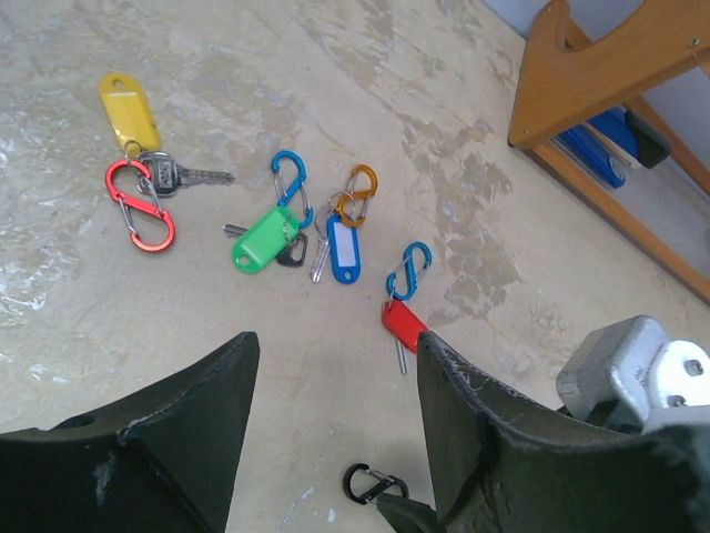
To slide the yellow-tagged key at pixel (129, 113) away from the green-tagged key at pixel (267, 238), which way should I push it, left or right, from the camera's view?
left

A cursor meant for the green-tagged key at pixel (267, 238) was placed on the yellow-tagged key at pixel (129, 113) by mistake. Which direction, as seen in this photo, corrects it: left or right?
right

